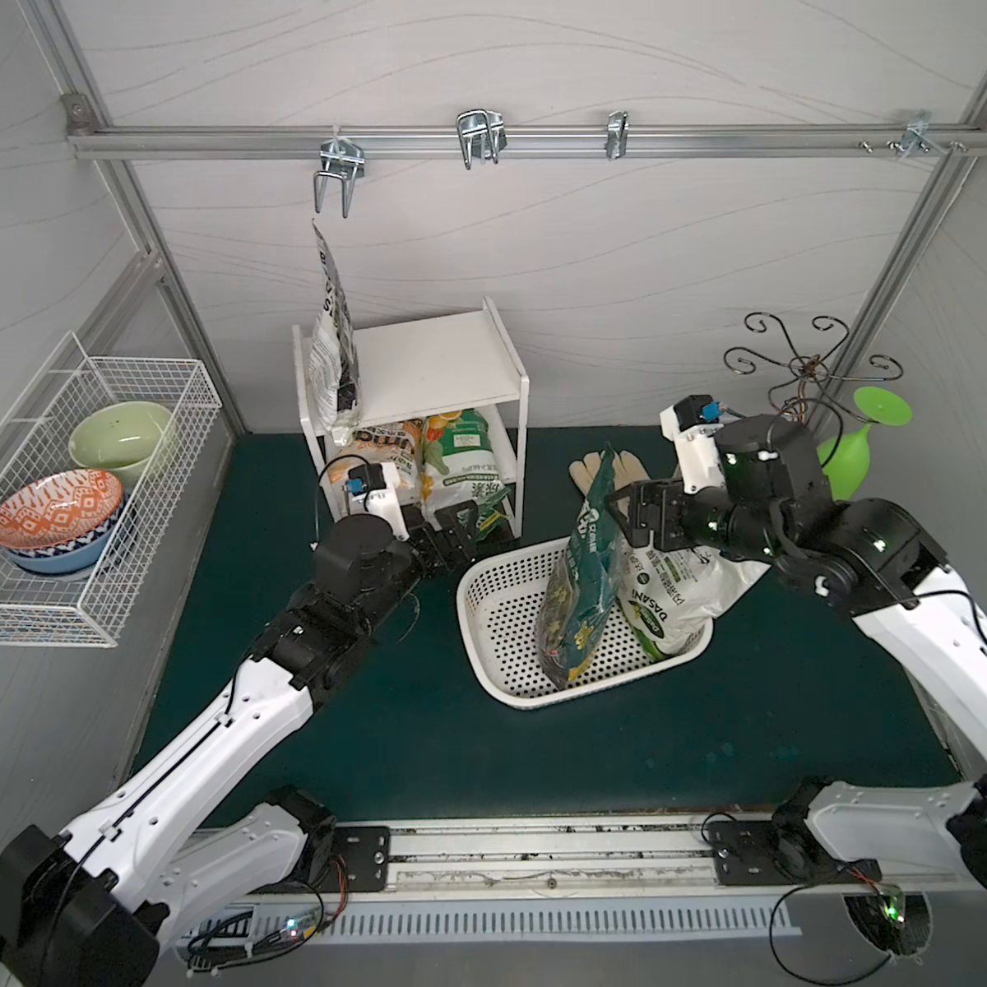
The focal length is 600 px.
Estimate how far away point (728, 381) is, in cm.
117.9
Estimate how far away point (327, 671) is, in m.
0.532
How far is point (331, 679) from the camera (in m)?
0.534
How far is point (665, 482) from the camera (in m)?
0.578
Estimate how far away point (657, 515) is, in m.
0.565
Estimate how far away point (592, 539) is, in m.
0.716
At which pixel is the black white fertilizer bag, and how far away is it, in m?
(335, 388), 0.690 m
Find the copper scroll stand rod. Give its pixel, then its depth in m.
(771, 349), 0.905 m
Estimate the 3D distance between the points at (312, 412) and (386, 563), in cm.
27.8
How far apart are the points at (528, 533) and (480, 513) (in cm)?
34.7
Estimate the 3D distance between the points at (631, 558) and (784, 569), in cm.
47.2
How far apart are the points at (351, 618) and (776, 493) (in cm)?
38.3
